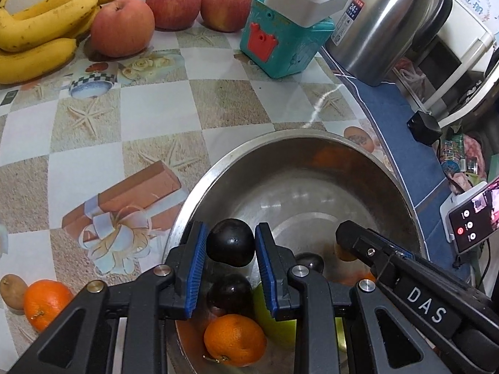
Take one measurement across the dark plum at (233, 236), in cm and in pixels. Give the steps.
Actual size ≈ 2.6 cm
Edge pixels: (225, 264), (238, 219)
Apparent size = √((238 - 225)² + (264 - 219)²) = 47 px
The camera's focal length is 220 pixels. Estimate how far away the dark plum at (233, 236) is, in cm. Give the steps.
Depth = focal length · actual size / apparent size = 220 · 2.6 / 47 = 12.2 cm
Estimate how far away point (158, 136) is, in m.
0.17
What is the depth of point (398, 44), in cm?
23.7
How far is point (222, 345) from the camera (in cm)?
9.4
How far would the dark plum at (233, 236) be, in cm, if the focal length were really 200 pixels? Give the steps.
Depth = focal length · actual size / apparent size = 200 · 2.6 / 47 = 11.1 cm
